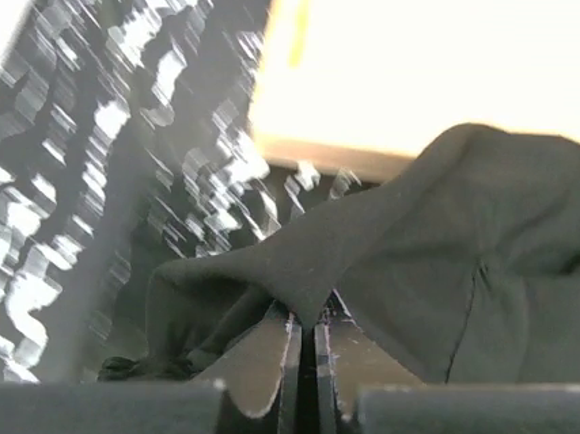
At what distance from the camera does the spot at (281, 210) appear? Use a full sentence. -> Along the camera's viewing axis, the spot at (281, 210) is 0.457 m out.
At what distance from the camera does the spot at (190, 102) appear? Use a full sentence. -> Along the camera's viewing axis, the spot at (190, 102) is 0.489 m out.
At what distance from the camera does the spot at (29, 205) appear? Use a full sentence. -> Along the camera's viewing axis, the spot at (29, 205) is 0.438 m out.
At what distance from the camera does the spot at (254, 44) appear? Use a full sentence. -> Along the camera's viewing axis, the spot at (254, 44) is 0.520 m out.
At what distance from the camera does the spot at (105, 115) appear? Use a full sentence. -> Along the camera's viewing axis, the spot at (105, 115) is 0.475 m out.
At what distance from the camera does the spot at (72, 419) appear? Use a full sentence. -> Along the camera's viewing axis, the spot at (72, 419) is 0.041 m out.
